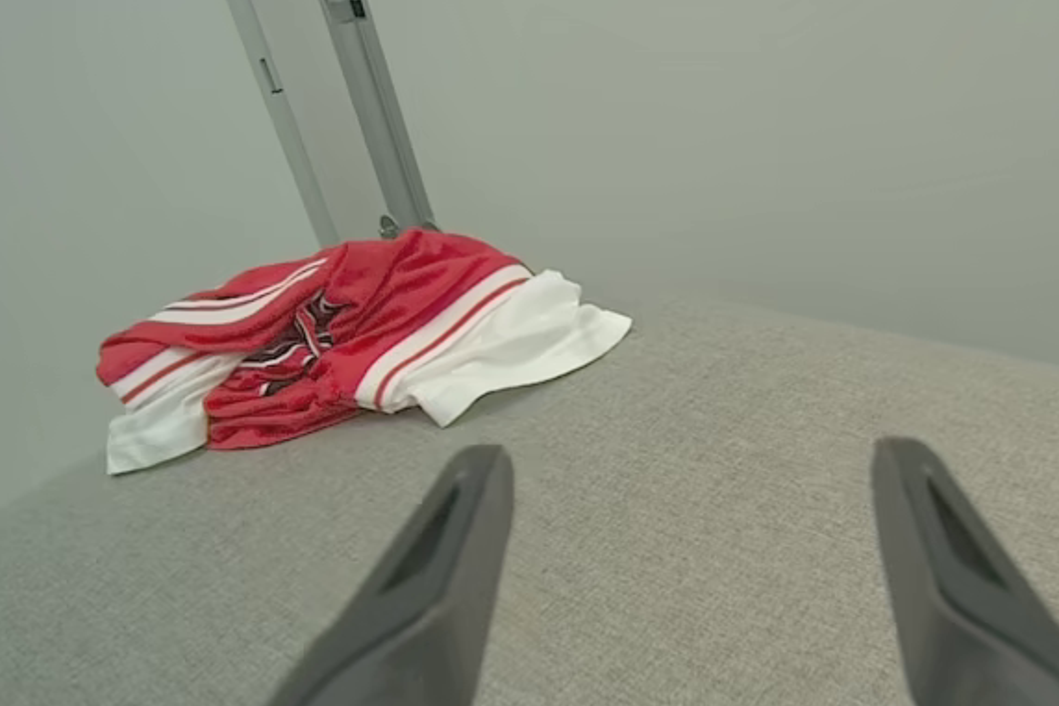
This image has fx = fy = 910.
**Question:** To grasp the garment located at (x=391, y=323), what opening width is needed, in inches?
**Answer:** approximately 3.1 in

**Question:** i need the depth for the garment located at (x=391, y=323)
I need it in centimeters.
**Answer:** approximately 44.7 cm

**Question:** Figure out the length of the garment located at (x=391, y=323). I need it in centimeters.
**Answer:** approximately 24.1 cm

